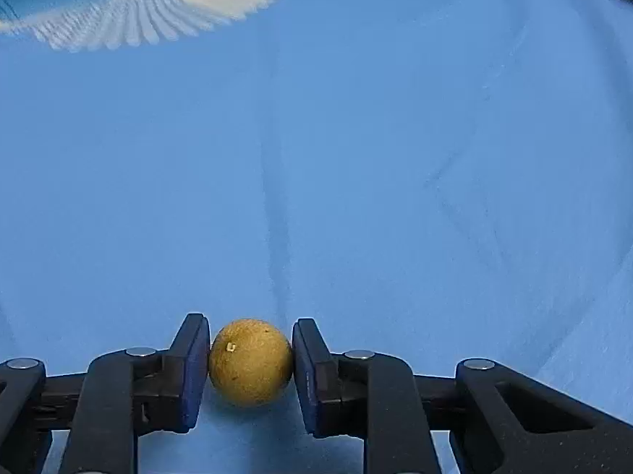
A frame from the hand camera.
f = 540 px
The span of the small round yellow-brown fruit from edge to edge is 0.8 inches.
Relative to the camera, the small round yellow-brown fruit sits at a depth of 5.0 inches.
